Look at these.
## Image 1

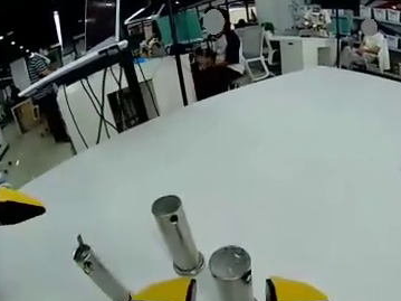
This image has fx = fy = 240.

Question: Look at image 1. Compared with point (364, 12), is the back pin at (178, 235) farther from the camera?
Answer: no

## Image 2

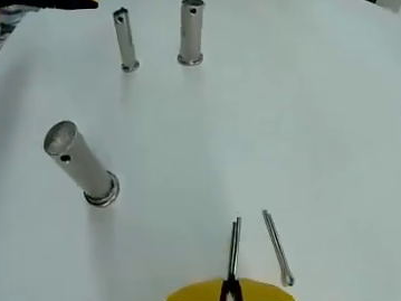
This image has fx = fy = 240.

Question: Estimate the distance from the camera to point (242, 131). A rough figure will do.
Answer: about 185 millimetres

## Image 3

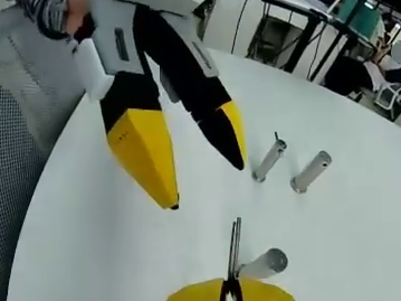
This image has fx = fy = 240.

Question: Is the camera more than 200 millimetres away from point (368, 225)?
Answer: yes

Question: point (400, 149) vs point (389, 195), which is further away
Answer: point (400, 149)

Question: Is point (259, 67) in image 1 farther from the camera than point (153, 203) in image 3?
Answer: yes

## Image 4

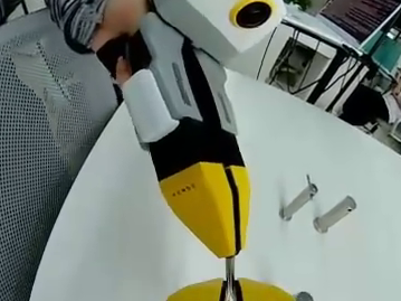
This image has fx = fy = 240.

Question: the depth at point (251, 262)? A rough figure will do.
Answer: about 226 millimetres

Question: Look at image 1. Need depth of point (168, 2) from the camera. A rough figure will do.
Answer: about 1430 millimetres

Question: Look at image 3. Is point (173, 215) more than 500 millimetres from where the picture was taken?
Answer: no

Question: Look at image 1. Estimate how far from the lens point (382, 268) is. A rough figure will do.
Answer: about 122 millimetres

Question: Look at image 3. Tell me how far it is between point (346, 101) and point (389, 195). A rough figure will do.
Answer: about 313 millimetres

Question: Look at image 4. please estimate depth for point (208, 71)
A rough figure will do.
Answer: about 152 millimetres

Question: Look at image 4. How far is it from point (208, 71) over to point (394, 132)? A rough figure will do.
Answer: about 2608 millimetres

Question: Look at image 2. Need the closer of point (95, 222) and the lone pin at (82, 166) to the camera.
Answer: the lone pin at (82, 166)

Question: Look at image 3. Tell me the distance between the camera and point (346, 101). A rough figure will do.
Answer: about 561 millimetres

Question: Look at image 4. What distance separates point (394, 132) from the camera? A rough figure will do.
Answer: about 1839 millimetres

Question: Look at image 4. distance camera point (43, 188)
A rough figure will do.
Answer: about 214 millimetres

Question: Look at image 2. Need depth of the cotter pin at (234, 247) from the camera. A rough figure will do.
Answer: about 137 millimetres

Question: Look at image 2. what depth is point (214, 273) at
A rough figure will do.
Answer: about 129 millimetres

